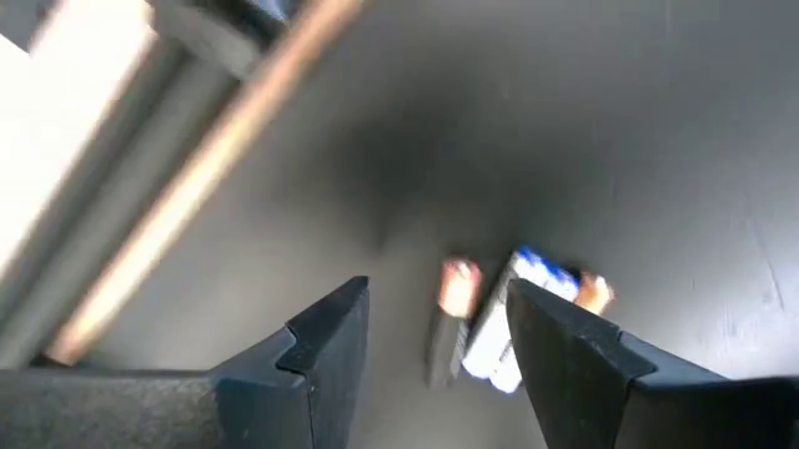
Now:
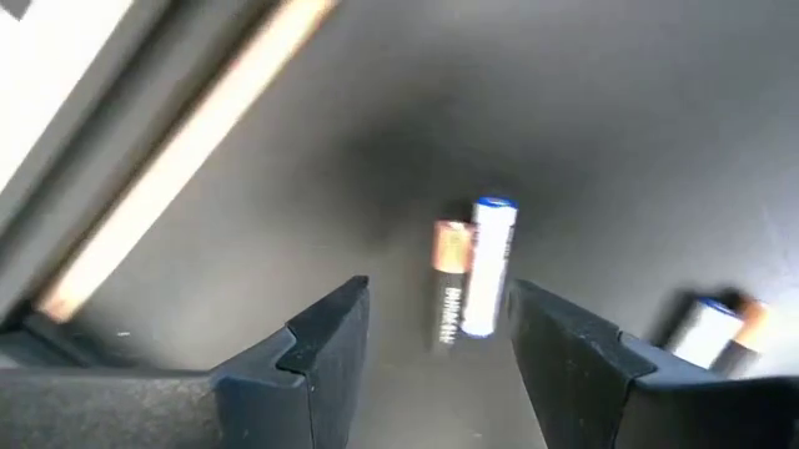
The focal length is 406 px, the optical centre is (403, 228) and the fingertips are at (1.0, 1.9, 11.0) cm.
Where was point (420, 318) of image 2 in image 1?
[421, 351]
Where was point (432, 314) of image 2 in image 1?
[433, 351]
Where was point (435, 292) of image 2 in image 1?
[437, 331]
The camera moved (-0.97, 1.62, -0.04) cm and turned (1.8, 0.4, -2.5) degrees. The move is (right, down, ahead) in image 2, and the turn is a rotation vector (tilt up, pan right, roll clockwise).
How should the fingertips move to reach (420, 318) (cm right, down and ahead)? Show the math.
Match in image 1: (421, 351)
Lens distortion: small
Corrected for the turn = (421, 351) rotated by (-1.8, -0.4, 2.5) degrees = (413, 366)
Shift in y = 366 - 318 = 48 px
Pixels from centre = 366 - 228 = 138 px
Depth = (focal length · move down - pixels from centre · move ahead) / shift = (406 · 1.62 - 138 · (-0.04)) / 48 = (657.72 - (-5.52)) / 48 = 663.24 / 48 = 13.8 cm
Right of the camera = (x - centre x) · depth / focal length = (420 - 403) · 13.8 / 406 = 0.6 cm
Down from the camera = (y - centre y) · depth / focal length = (318 - 228) · 13.8 / 406 = 3.1 cm
Offset = (right, down, depth) - fingertips = (0.6, 3.1, 13.8) - (1.0, 1.9, 11.0) = (-0.4, 1.2, 2.8) cm
Between the fingers? no
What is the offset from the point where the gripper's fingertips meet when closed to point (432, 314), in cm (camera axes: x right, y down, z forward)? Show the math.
Match in image 1: (433, 351)
Lens distortion: small
Corrected for the turn = (433, 351) rotated by (-1.8, -0.4, 2.5) degrees = (425, 366)
Shift in y = 366 - 314 = 52 px
Pixels from centre = 366 - 228 = 138 px
Depth = (focal length · move down - pixels from centre · move ahead) / shift = (406 · 1.62 - 138 · (-0.04)) / 52 = (657.72 - (-5.52)) / 52 = 663.24 / 52 = 12.8 cm
Right of the camera = (x - centre x) · depth / focal length = (432 - 403) · 12.8 / 406 = 0.9 cm
Down from the camera = (y - centre y) · depth / focal length = (314 - 228) · 12.8 / 406 = 2.7 cm
Offset = (right, down, depth) - fingertips = (0.9, 2.7, 12.8) - (1.0, 1.9, 11.0) = (-0.1, 0.8, 1.8) cm
Between the fingers? maybe
